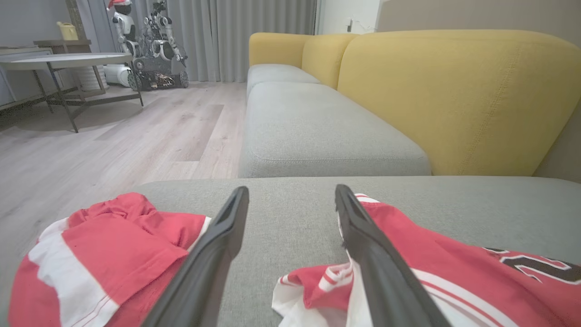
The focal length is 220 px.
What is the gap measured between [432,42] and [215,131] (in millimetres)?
1390

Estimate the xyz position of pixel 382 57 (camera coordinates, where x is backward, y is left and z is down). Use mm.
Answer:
(-992, -417, -523)

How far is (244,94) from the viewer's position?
9.136 feet

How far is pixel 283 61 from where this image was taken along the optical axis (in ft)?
8.618

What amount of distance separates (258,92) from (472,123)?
3.143 feet

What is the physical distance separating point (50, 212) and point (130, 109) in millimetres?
1457

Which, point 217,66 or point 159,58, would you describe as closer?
point 159,58

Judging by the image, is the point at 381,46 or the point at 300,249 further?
the point at 381,46

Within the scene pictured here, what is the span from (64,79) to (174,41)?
1277 millimetres

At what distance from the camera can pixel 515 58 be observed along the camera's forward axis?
49.7 centimetres

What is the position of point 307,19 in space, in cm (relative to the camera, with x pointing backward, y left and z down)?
(-320.7, -24.6, -226.4)

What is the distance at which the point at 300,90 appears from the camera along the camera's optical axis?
3.944 feet

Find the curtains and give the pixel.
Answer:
[233,36]

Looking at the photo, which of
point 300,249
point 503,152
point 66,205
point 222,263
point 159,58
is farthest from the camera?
point 159,58

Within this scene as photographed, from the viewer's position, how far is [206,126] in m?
1.730

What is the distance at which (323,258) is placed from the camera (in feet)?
0.861

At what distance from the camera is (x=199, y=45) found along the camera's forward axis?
316.8 centimetres

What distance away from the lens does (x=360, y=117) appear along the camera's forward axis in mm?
826

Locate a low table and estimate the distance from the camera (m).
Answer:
[68, 61], 1.340 m
